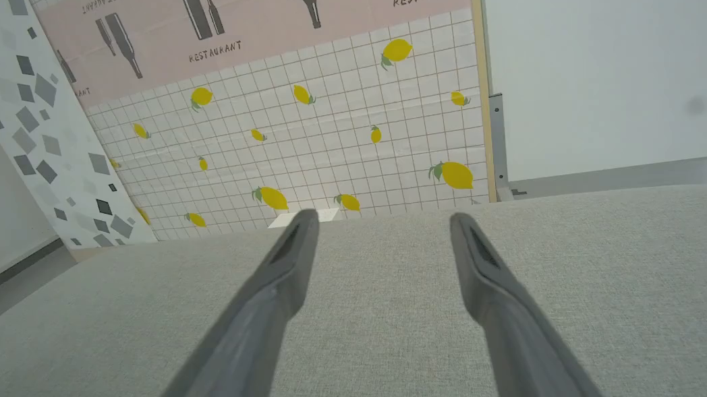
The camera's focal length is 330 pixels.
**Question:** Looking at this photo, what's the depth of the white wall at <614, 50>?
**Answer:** The white wall at <614, 50> sits about 32.6 inches away.

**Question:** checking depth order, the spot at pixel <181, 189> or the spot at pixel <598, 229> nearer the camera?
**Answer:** That's the spot at pixel <598, 229>.

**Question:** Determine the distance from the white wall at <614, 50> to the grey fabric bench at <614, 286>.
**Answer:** The distance is about 34.9 inches.

